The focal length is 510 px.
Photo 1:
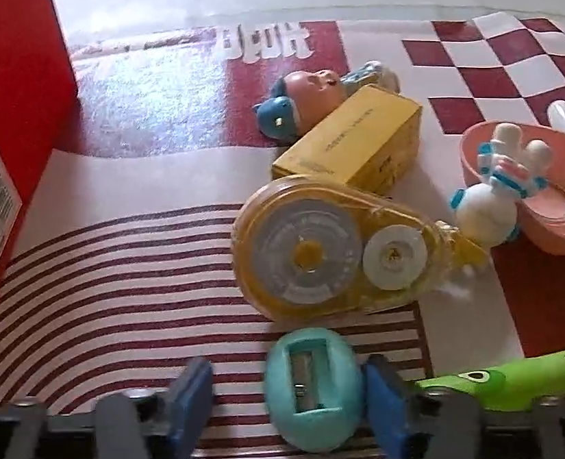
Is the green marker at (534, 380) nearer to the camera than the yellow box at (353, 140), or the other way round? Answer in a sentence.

The green marker is in front.

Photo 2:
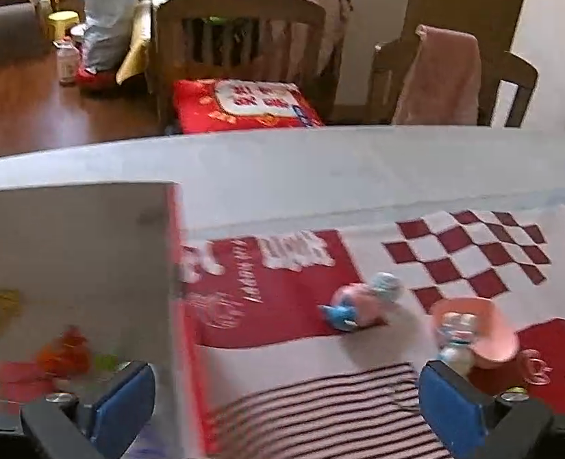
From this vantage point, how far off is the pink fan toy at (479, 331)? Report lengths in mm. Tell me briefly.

Depth: 386 mm.

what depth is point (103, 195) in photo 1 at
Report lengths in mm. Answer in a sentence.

It's roughly 225 mm from the lens.

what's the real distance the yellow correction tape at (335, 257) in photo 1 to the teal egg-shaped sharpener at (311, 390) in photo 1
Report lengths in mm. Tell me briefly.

Looks like 46 mm.

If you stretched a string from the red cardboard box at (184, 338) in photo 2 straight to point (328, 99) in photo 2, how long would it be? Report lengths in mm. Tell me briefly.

2069 mm or so.

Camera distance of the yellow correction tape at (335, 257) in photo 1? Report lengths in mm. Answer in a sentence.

I'd estimate 167 mm.

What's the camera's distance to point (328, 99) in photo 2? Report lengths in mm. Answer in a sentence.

That's 2199 mm.

